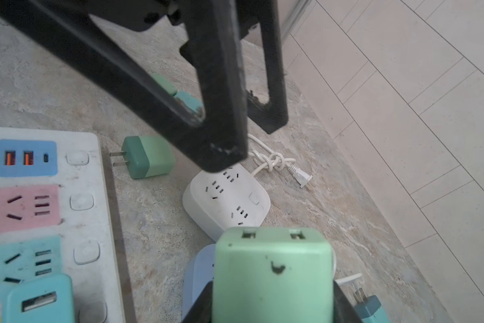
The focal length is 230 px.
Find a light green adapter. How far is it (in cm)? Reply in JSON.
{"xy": [272, 283], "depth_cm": 7.2}
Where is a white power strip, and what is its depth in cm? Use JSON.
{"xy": [52, 193], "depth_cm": 18.2}
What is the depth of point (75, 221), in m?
0.180
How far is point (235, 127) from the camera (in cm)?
6.5
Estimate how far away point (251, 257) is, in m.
0.073
